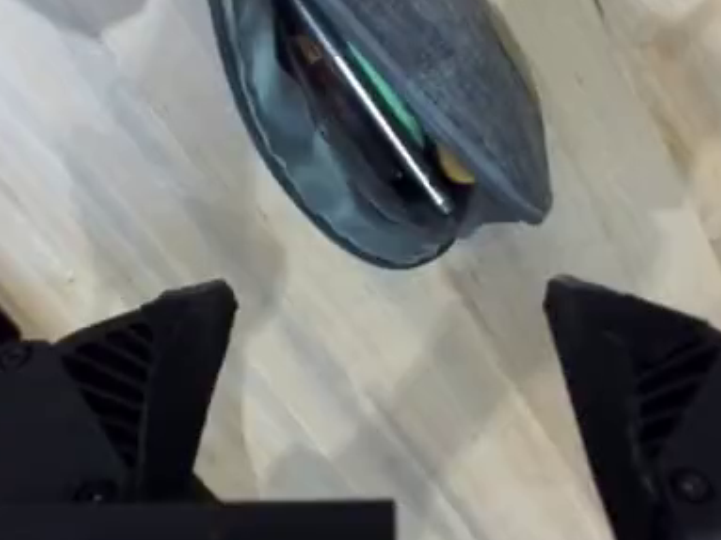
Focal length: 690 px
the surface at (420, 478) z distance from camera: 19 inches.
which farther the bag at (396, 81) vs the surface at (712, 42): The surface at (712, 42).
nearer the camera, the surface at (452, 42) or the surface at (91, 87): The surface at (452, 42).
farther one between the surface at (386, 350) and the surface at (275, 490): The surface at (275, 490).
